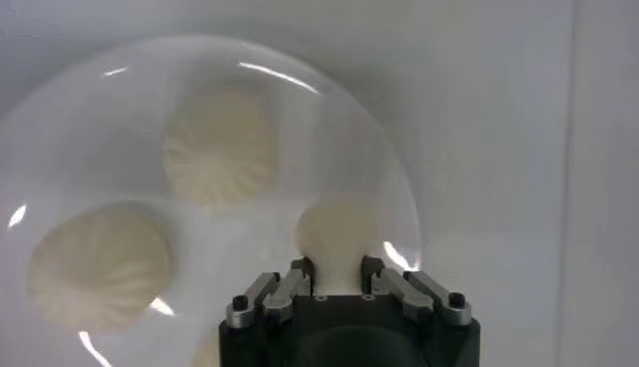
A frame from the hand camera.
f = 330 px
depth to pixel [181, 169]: 0.24 meters.
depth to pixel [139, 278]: 0.22 meters.
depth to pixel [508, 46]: 0.29 meters.
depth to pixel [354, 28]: 0.27 meters.
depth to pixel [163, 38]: 0.22 meters.
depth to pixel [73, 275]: 0.21 meters.
